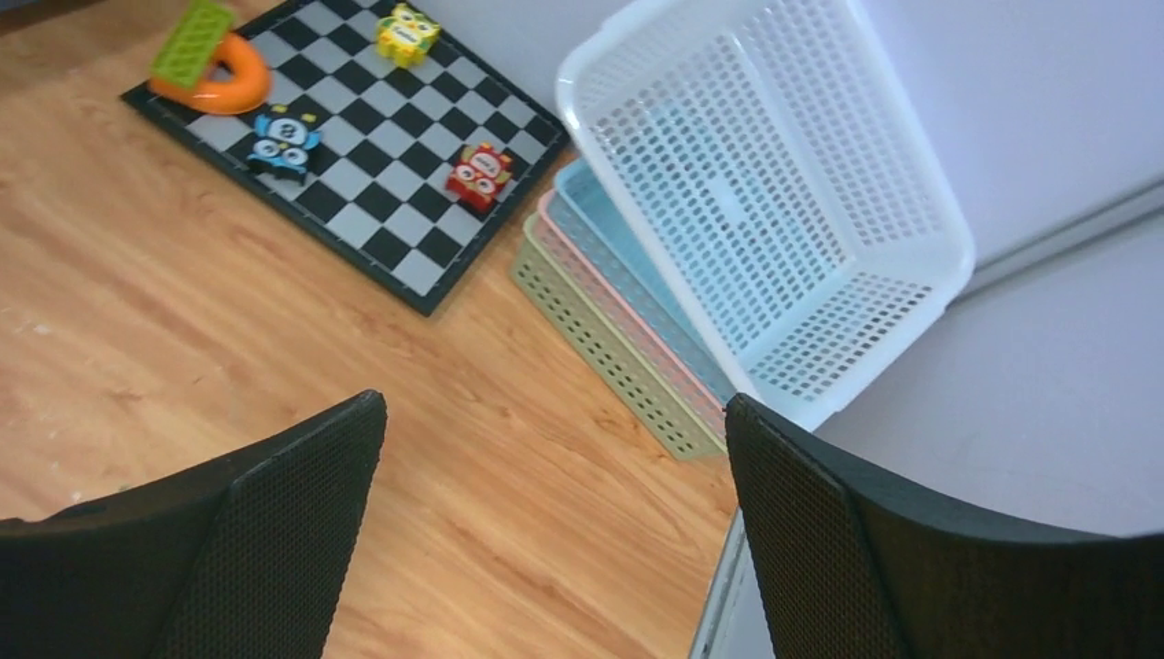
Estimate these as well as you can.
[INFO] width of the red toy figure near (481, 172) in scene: 5.1 cm
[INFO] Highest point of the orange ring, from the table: 4.1 cm
